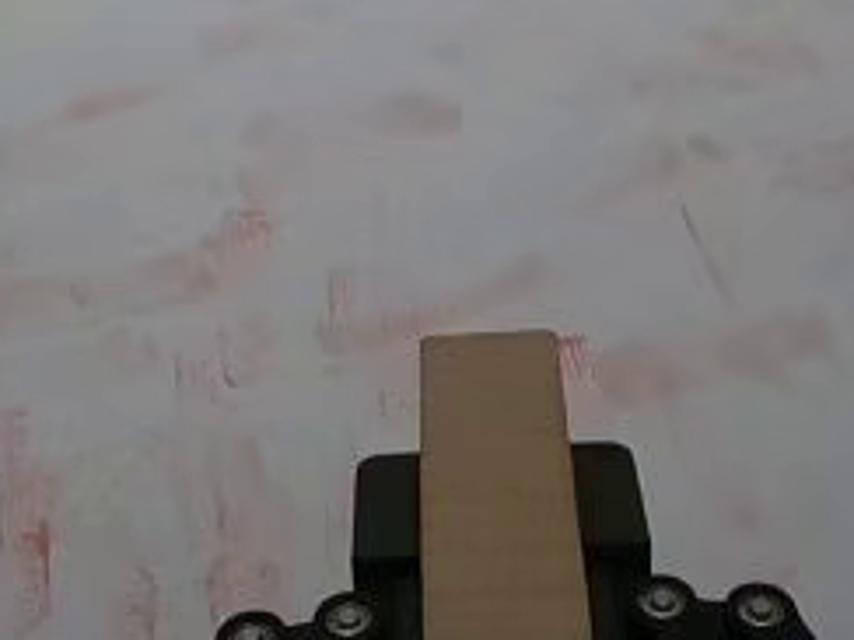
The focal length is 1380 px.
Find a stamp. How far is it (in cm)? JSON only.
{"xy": [498, 529], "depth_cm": 15.6}
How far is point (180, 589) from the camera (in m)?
0.195
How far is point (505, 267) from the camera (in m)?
0.245
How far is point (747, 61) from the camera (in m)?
0.294
